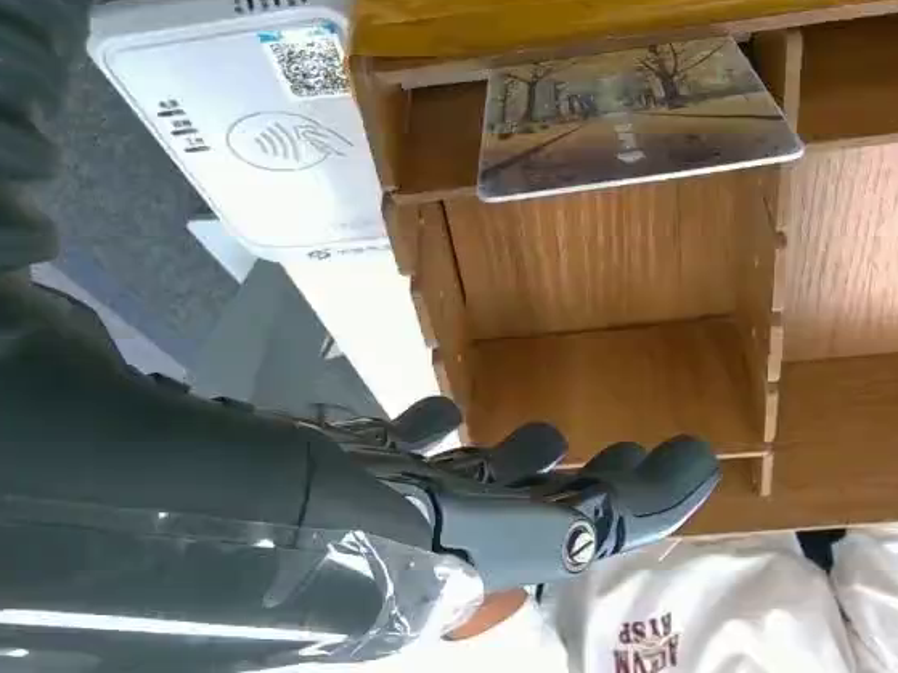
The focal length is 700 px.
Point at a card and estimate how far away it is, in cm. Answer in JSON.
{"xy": [632, 114], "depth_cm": 12.8}
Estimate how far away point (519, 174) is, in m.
0.119
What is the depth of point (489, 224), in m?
0.227
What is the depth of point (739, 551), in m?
0.869
